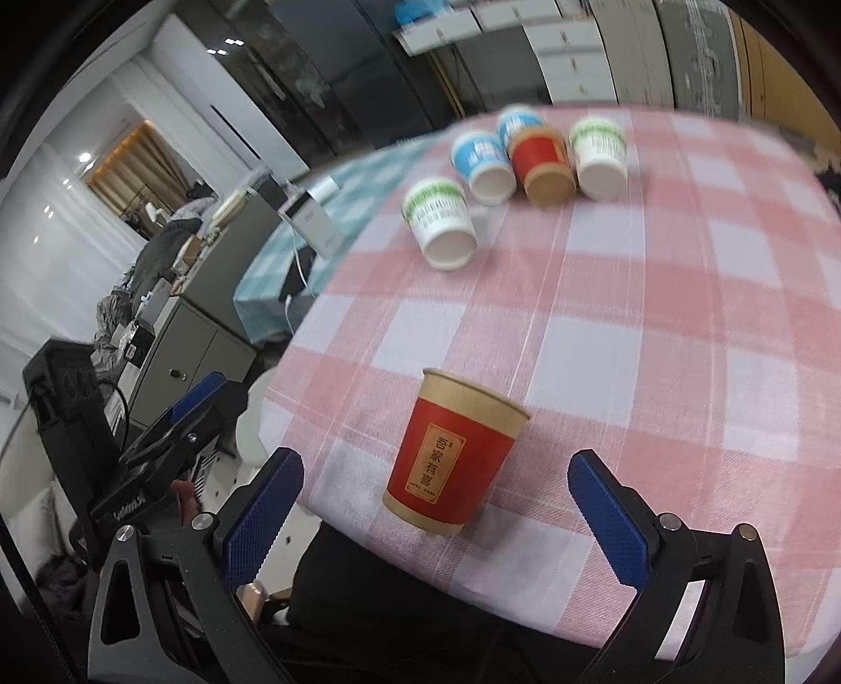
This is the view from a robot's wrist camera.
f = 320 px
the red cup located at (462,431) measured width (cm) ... 6
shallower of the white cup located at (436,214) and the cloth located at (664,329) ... cloth
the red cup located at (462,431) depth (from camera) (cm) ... 17
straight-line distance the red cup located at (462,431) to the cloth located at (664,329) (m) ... 0.17
